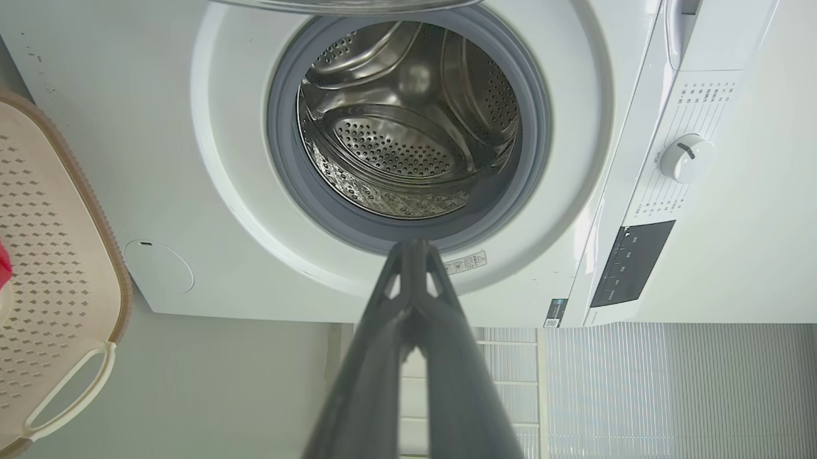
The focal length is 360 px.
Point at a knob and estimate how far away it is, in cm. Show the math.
Position in the image: (689, 156)
Edge pixels: (675, 180), (700, 136)
Apparent span = √((700 - 675)² + (180 - 136)²) = 51 px
True span ≈ 5.8 cm
Depth = focal length × true span / apparent span = 360 × 5.8 / 51 = 40.9 cm
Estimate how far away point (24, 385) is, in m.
0.352
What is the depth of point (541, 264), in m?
0.527
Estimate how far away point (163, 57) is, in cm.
38.5
